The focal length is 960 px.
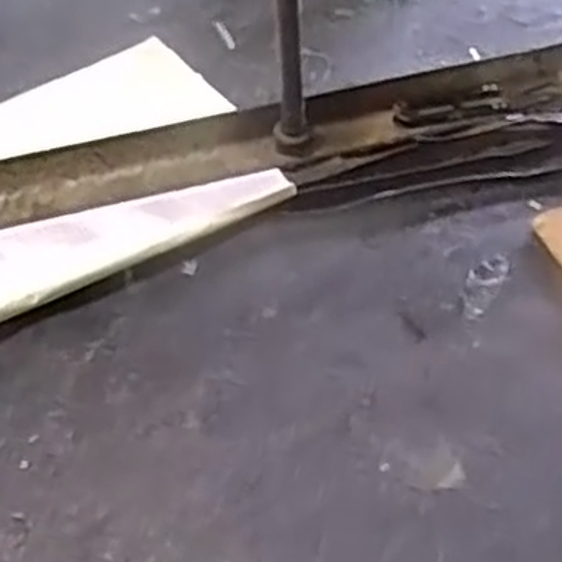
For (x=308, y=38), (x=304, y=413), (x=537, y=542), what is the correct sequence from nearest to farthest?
(x=537, y=542)
(x=304, y=413)
(x=308, y=38)

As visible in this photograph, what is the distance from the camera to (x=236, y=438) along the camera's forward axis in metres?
0.48

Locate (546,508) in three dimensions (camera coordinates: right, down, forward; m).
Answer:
(0.120, 0.103, 0.433)

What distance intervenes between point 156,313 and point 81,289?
0.147 feet

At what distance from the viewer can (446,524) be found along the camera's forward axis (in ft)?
1.44

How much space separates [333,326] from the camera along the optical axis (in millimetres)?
522

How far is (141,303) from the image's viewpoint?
0.55 m

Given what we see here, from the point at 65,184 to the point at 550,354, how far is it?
28.0 centimetres

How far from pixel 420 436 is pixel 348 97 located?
8.14 inches

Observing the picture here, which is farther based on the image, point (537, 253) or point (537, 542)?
point (537, 253)

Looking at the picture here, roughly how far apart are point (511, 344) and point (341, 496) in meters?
0.12

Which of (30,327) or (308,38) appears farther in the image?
(308,38)

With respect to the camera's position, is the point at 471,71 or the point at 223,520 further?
the point at 471,71

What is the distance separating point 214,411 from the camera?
493 millimetres

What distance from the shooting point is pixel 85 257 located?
556 millimetres

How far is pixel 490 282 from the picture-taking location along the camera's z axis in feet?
1.72

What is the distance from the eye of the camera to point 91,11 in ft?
2.48

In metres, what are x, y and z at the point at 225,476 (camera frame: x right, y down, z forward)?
(-0.026, 0.092, 0.467)

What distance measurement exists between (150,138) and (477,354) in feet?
0.72

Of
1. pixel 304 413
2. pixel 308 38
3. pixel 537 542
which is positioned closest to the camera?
pixel 537 542

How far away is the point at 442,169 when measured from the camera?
0.60 m

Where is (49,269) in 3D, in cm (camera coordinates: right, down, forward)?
(-12.8, -0.7, 55.0)

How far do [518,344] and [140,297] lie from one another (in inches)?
8.34
